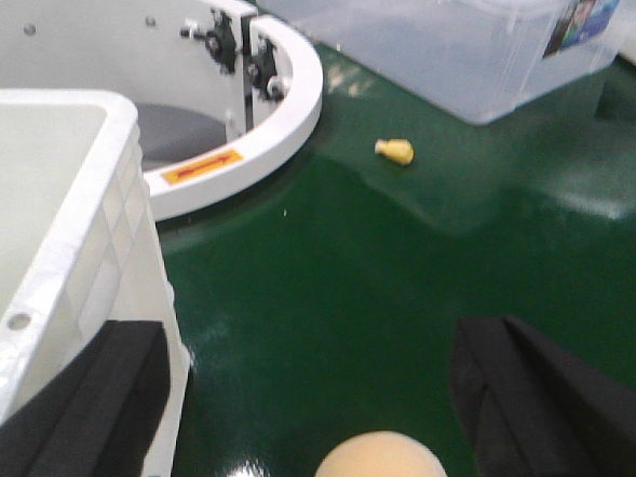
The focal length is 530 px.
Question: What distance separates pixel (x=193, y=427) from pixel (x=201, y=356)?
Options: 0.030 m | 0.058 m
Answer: 0.058 m

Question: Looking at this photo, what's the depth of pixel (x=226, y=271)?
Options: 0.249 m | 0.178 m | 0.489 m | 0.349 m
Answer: 0.489 m

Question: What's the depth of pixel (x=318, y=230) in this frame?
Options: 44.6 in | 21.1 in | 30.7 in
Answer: 21.1 in

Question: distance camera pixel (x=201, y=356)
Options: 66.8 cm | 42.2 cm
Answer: 42.2 cm

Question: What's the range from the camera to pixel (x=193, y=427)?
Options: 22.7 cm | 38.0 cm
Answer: 38.0 cm

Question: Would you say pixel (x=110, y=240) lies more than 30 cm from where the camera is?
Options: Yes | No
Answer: No

